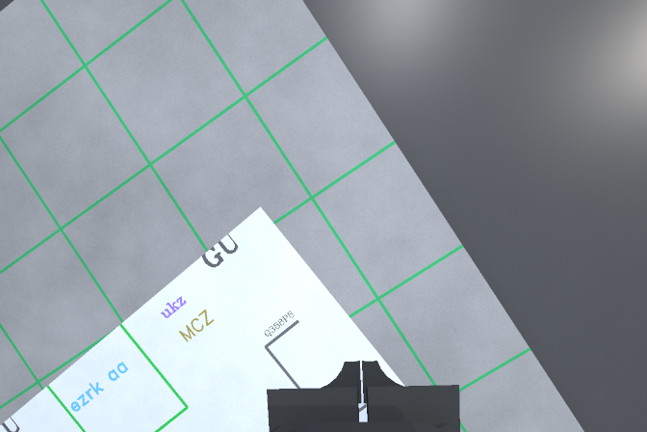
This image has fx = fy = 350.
### Left or right: where is the spot at (465, 17) relative to the jaws? Tell me briefly.
Right, I think.

### How far must I push the gripper forward so the fingertips line up with the spot at (465, 17)? Tell me briefly.
Estimated 0.039m.

